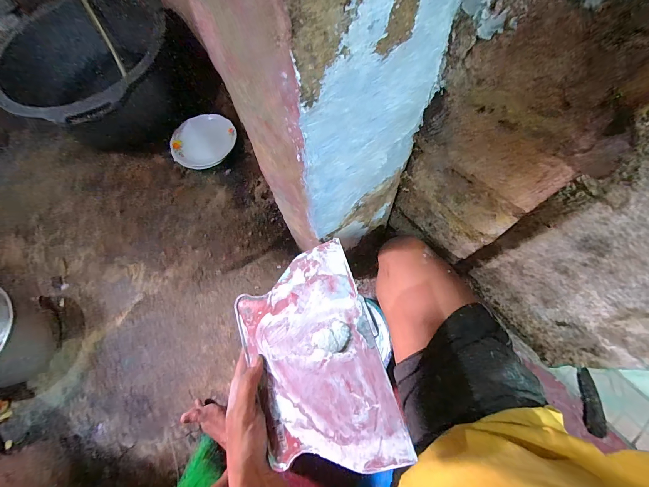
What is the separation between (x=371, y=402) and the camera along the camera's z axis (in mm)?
277

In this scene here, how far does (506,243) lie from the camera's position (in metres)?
0.49

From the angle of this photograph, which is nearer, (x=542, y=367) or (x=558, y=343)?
(x=558, y=343)

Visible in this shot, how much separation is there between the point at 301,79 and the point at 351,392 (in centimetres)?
26.8

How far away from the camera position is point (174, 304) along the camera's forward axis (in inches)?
30.77

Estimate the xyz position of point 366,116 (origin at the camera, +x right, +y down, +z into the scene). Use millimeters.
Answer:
(38, -115, 271)

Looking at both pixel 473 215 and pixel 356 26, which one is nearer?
pixel 356 26

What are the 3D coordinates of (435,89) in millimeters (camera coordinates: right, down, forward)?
(124, -173, 334)

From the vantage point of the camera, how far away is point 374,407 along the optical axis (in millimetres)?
275

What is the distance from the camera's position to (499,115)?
29.9 cm

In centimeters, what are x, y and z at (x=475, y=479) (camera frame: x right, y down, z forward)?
(14.3, 22.4, 28.3)

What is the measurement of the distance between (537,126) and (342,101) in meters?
0.19

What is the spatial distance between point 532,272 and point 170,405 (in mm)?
798

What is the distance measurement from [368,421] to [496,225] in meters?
0.31

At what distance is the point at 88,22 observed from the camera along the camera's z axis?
0.78 meters

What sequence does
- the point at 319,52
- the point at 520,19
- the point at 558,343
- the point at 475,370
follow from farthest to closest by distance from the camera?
1. the point at 558,343
2. the point at 475,370
3. the point at 520,19
4. the point at 319,52

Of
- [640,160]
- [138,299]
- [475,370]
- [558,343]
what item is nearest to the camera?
[640,160]

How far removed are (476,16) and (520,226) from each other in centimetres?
30.1

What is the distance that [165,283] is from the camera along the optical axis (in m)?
0.81

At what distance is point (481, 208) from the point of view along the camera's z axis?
419mm

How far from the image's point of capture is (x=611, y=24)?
197 mm

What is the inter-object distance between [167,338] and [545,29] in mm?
871
